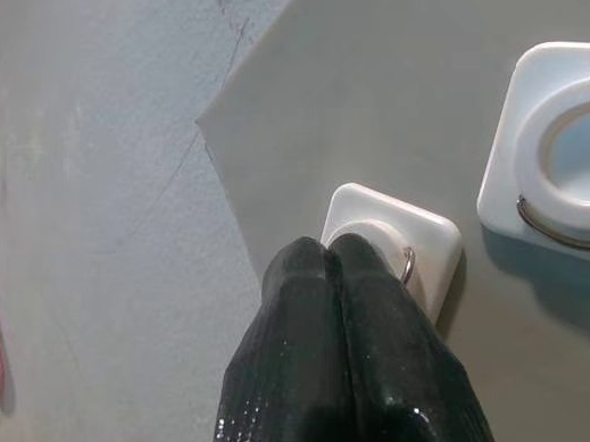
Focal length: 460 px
From where the camera sits, does pixel x=2, y=348 lie nearer than pixel x=135, y=228? Return a boolean.
false
If I drew a straight line from pixel x=542, y=299 to pixel x=135, y=228, how long would it be, in centimetres?
18.2 cm
What's the distance from my viewpoint to pixel x=126, y=398, in centimetres?
24.4 cm
how far is pixel x=2, y=348 from pixel x=51, y=302 in real life
(Unit: centimetres)
15.2 cm
Pixel x=51, y=302 — depth, in centimetres?
32.0 cm
How far does the camera sit from pixel x=542, y=299, in centimetres?
9.2 cm
